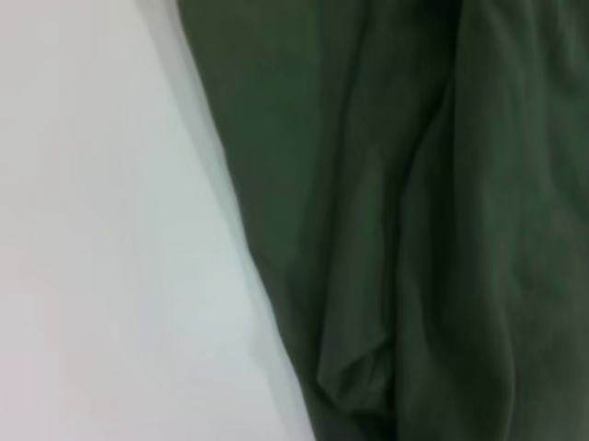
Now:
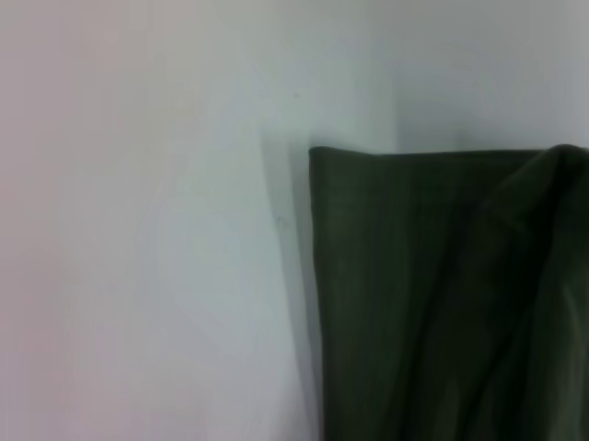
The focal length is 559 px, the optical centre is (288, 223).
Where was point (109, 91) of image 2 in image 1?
out of view
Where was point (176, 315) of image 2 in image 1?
[60, 146]
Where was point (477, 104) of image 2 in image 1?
out of view
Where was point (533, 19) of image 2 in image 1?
out of view
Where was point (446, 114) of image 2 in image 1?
out of view
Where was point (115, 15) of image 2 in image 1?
out of view
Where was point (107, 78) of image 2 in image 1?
out of view
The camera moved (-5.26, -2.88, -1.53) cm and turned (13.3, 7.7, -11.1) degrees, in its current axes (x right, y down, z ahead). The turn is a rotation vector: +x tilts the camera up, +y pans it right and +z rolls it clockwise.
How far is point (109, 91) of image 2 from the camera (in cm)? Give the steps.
Same point in image 1: out of view, so can't triangulate
Depth by eye ≈ 17.7 cm
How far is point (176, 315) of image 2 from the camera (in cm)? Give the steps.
Same point in image 1: (60, 146)
Lens distortion: small
Without the rotation = (60, 146) rotated by (-13.3, -7.7, 11.1) degrees = (-21, 223)
Disparity in x = -21 − 176 = -197 px
Pixels from centre = -21 − 288 = -309 px
Depth = (focal length × move right − pixels from centre × move ahead) ÷ disparity = (559 × (-5.26) − (-309) × (-1.53)) ÷ (-197) = (-2940.34 − 472.77) ÷ (-197) = -3413.11 ÷ (-197) = 17.3 cm
